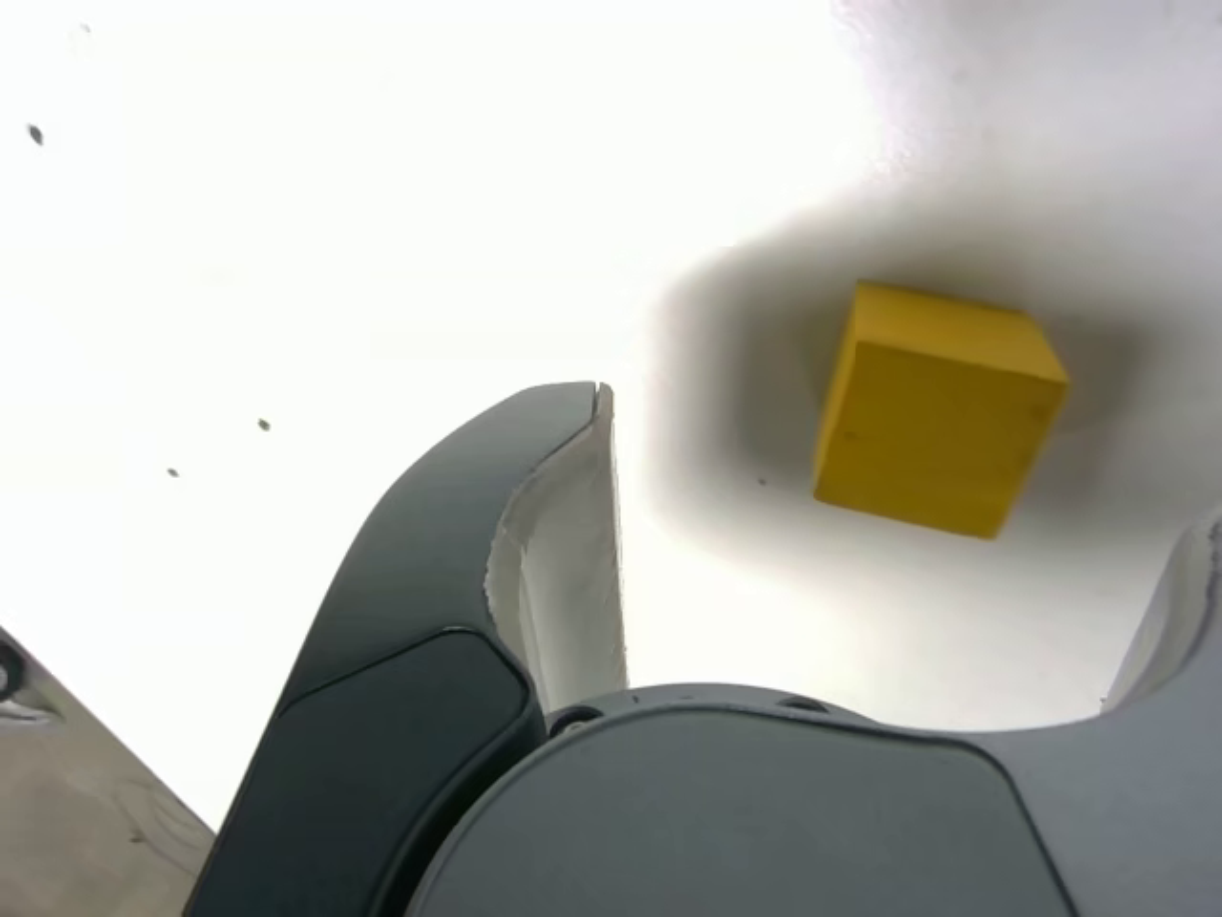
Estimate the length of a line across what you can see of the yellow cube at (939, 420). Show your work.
Actual size ~ 5.2 cm
Endpoints: (916, 521), (968, 302)
Size in pixels = sqrt((968 - 916)**2 + (521 - 302)**2) = 225 px
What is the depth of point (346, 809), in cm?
6.1
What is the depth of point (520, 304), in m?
0.209
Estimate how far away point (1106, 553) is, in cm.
20.0
